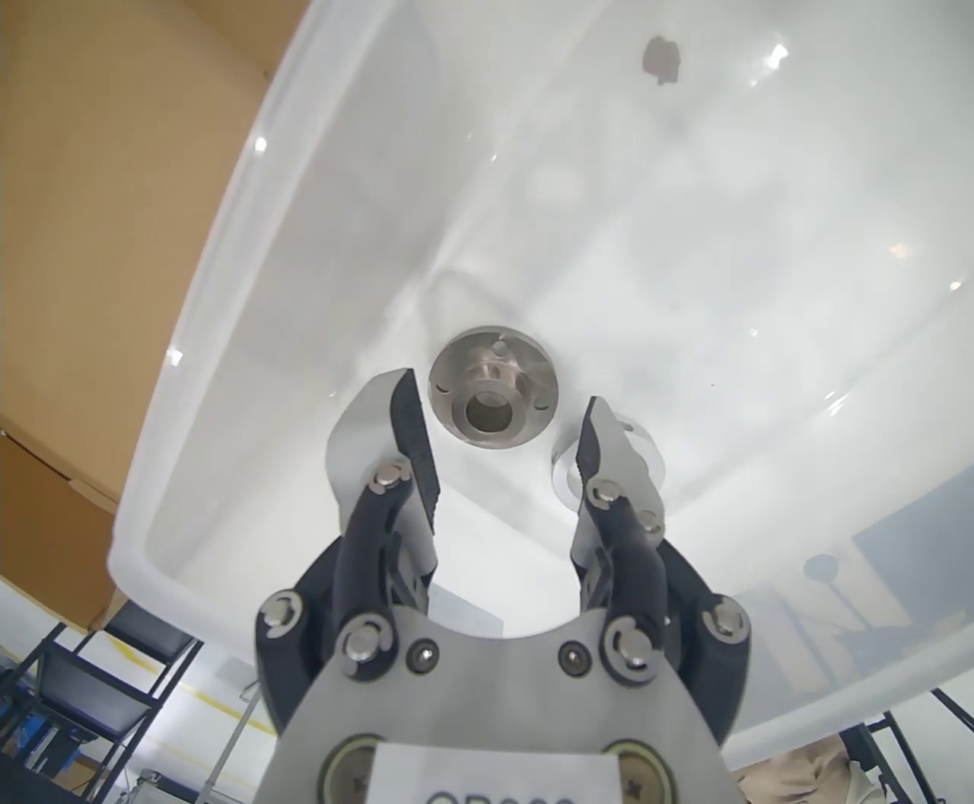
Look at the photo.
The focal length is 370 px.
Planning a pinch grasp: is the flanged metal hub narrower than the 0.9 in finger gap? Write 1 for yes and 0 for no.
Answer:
0
